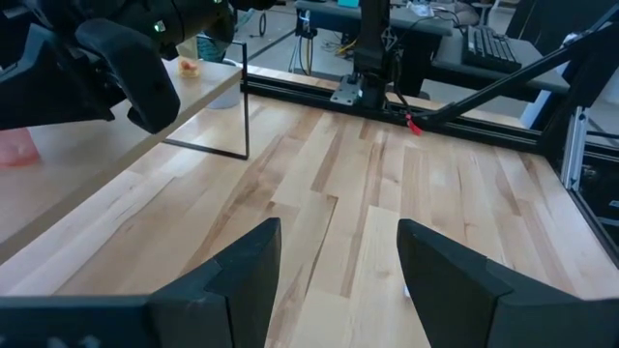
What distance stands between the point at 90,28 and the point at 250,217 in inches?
10.61

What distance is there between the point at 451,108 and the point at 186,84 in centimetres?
49.3

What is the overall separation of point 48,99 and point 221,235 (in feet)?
0.73

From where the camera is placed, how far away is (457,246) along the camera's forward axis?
8.1 cm

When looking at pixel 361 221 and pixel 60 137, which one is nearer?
pixel 60 137

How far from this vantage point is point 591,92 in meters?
0.53

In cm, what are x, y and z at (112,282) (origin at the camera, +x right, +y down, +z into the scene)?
(-19.5, 10.4, 30.4)

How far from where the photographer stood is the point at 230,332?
0.199ft

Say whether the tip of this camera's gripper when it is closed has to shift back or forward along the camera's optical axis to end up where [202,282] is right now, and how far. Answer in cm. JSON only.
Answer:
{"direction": "back", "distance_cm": 4.7}

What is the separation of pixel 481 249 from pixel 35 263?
0.50 m

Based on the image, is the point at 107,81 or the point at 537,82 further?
the point at 537,82

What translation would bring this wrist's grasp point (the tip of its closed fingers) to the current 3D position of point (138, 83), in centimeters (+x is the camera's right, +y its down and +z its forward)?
(-10.4, -6.9, 5.8)

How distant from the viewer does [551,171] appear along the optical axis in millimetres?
563

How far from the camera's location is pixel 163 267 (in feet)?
1.06

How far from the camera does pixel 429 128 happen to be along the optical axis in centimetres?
64.0

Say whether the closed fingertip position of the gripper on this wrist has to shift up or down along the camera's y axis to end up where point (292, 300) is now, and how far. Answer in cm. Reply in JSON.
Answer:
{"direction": "down", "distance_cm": 10.3}

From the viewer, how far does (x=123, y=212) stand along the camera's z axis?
1.244ft

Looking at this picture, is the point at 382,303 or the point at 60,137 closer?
the point at 60,137

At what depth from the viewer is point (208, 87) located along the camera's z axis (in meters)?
0.35

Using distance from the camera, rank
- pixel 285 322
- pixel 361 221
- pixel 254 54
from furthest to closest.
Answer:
1. pixel 254 54
2. pixel 361 221
3. pixel 285 322

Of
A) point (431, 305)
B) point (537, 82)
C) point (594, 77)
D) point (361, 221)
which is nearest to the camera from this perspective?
point (431, 305)

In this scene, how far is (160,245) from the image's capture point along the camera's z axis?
1.137 feet

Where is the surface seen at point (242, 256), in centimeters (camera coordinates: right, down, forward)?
(-1.7, 1.9, 7.6)

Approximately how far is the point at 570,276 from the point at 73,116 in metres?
0.52

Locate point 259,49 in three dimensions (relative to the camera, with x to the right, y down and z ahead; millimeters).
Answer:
(-598, -1451, 3561)

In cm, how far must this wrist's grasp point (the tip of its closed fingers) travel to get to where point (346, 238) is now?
28.2

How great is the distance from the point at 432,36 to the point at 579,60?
376 millimetres
